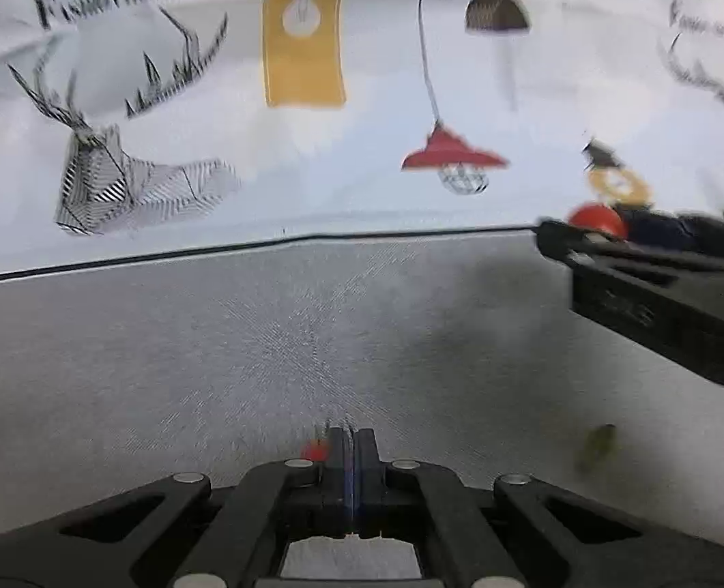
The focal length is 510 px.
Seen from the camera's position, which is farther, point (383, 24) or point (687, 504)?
point (383, 24)

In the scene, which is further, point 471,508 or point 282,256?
point 282,256

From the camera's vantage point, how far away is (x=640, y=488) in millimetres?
216

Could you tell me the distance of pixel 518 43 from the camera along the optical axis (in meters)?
0.383

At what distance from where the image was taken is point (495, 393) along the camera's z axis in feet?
0.801

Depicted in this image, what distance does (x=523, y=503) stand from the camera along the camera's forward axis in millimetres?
85

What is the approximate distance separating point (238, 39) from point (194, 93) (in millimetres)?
53

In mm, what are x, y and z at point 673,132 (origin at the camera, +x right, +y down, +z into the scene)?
(294, -155, 397)

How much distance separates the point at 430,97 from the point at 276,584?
1.240ft

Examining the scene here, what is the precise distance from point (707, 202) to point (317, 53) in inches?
13.67

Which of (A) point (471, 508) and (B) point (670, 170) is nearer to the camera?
(A) point (471, 508)

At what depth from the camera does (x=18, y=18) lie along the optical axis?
0.280 meters

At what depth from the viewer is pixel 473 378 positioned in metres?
0.249

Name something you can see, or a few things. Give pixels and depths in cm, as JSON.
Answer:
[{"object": "white printed cloth", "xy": [297, 168], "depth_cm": 32.4}]

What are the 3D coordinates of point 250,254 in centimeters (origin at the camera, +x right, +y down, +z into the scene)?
(-6.3, -2.2, 28.2)

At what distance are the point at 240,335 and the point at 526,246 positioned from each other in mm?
180

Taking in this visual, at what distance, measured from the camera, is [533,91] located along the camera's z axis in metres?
0.391

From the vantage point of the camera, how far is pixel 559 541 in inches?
2.69
